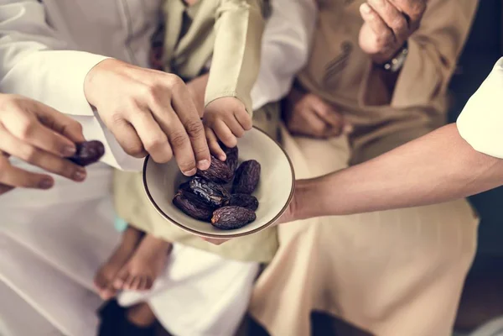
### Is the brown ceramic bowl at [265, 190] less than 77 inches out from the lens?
yes

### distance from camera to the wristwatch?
35.2 inches

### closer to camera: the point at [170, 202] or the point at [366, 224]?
the point at [170, 202]

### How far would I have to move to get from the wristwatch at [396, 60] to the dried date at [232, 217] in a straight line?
12.3 inches

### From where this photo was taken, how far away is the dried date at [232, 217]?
29.3 inches

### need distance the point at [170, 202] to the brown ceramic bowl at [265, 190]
4.3 inches

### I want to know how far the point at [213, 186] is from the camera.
30.1 inches

